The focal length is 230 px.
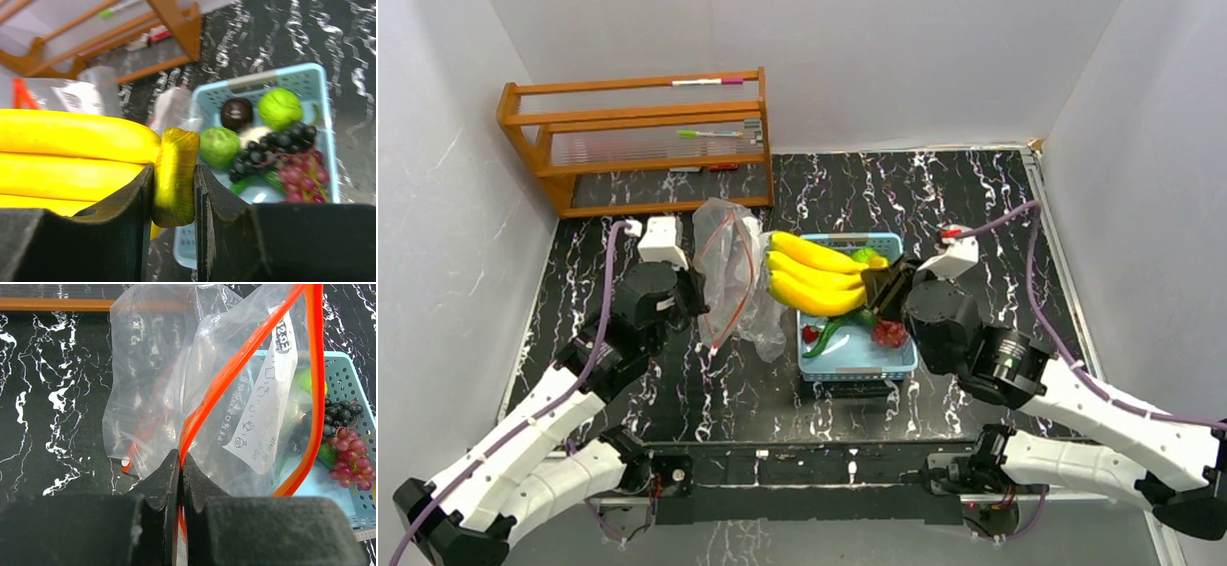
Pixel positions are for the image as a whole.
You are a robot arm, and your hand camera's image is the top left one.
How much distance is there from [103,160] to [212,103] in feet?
0.998

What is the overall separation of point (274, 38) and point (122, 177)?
460mm

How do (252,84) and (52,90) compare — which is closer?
(52,90)

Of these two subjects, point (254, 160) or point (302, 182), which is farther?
point (254, 160)

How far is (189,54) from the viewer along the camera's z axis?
1.774 feet

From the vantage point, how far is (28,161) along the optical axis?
17.4cm

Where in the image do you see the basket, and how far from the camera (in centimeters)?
[276,76], 35.9 centimeters

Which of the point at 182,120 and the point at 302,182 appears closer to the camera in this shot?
the point at 302,182

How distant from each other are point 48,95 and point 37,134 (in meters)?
0.134

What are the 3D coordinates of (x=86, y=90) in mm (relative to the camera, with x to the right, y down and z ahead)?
(-135, -70, 304)

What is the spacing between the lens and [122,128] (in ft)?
0.585

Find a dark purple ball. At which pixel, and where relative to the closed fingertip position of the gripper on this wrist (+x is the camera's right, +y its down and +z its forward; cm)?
(236,112), offset (9.3, -6.9, 25.3)

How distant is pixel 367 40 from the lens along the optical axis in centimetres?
39.1

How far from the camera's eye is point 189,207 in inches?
5.00

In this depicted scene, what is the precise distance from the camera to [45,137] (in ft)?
0.560

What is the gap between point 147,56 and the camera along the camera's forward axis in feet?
2.228

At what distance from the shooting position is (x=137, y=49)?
71.6 cm

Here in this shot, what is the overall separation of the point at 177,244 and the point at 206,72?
0.382 metres

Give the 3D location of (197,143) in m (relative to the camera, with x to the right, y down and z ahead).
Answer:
(0.006, 0.000, 0.140)
